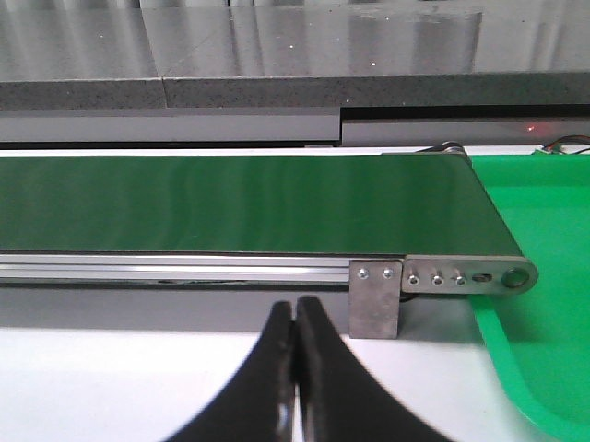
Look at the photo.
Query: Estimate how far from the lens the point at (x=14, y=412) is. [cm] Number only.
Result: 28.0
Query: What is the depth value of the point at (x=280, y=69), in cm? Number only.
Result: 57.9
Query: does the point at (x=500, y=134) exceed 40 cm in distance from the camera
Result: yep
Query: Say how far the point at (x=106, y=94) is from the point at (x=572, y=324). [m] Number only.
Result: 0.547
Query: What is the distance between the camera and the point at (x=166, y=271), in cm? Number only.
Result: 30.4
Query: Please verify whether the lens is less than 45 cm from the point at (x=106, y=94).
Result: nope
